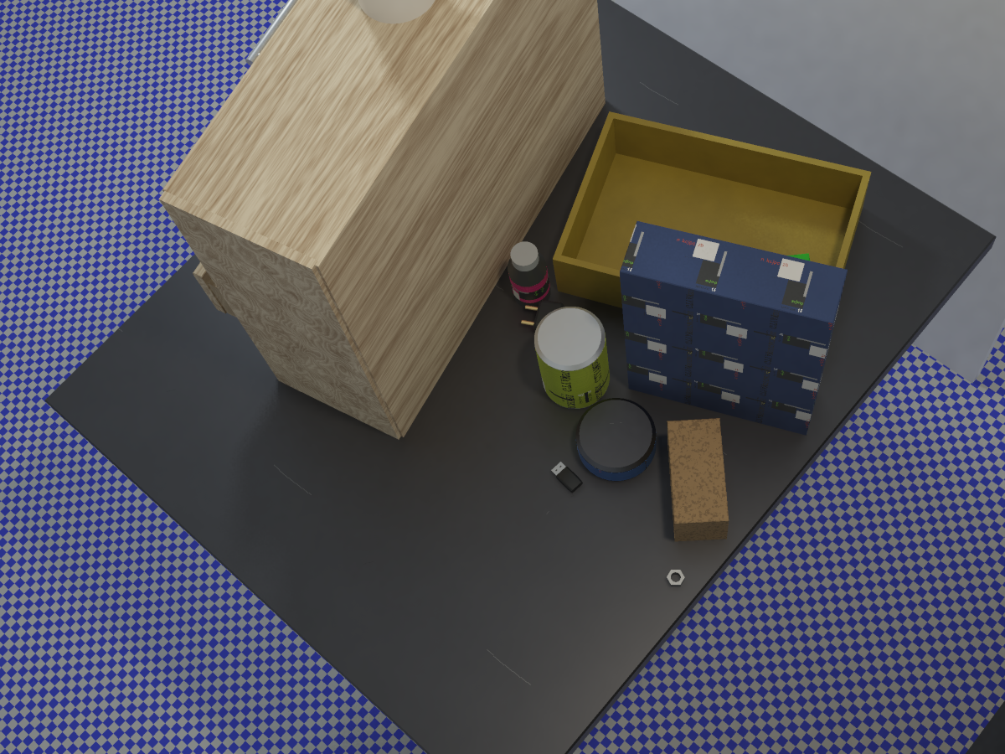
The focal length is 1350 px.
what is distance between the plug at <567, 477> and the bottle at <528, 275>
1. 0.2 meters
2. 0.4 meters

1.

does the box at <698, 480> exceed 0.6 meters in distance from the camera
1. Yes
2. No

1.

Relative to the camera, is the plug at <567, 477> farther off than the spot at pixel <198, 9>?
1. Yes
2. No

2.

